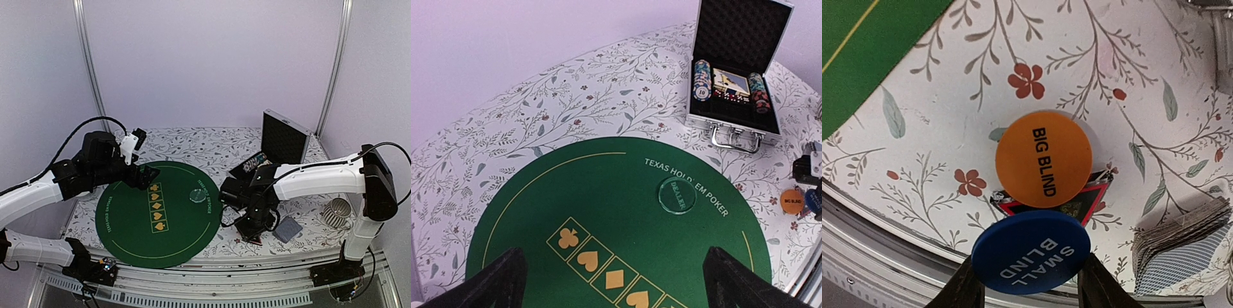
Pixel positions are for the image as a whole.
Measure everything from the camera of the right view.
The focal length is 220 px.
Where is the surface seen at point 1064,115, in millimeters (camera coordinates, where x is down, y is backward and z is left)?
(-19, -107, -18)

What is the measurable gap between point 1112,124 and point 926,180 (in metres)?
0.108

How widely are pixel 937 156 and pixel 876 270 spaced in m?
0.145

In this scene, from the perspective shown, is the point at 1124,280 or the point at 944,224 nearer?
the point at 944,224

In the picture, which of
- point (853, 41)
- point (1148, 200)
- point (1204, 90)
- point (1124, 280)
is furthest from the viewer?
point (1124, 280)

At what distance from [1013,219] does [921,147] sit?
0.068m

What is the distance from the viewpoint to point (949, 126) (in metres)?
0.105

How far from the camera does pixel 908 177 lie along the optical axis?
115 millimetres

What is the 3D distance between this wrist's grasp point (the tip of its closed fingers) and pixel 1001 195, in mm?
41

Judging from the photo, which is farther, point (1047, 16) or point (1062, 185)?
point (1062, 185)

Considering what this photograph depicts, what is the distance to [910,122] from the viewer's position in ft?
0.337

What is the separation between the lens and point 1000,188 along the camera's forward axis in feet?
0.395

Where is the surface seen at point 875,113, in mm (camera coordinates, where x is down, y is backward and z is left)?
(-22, -99, 84)

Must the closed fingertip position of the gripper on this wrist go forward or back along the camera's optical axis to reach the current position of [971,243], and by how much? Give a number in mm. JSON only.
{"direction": "forward", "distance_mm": 43}

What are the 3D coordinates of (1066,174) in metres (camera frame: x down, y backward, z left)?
(0.011, -0.107, -0.019)

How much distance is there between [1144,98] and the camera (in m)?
0.106

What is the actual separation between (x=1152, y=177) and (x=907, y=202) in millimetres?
157

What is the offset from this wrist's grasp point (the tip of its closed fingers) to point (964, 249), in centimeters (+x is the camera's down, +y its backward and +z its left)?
(1.5, -4.5, 4.6)

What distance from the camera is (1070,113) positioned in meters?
0.107

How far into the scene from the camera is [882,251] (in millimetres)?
141

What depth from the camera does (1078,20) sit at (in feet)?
0.293

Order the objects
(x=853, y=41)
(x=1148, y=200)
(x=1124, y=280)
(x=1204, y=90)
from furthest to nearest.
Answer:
1. (x=1124, y=280)
2. (x=1148, y=200)
3. (x=1204, y=90)
4. (x=853, y=41)

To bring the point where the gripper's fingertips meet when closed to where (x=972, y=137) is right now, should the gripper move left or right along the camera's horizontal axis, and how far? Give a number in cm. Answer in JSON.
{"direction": "left", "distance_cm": 3.0}

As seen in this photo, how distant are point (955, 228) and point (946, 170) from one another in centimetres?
4.3

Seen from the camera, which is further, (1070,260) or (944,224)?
(944,224)

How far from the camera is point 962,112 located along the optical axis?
10.3 cm

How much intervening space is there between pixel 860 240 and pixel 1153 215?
23.5 cm
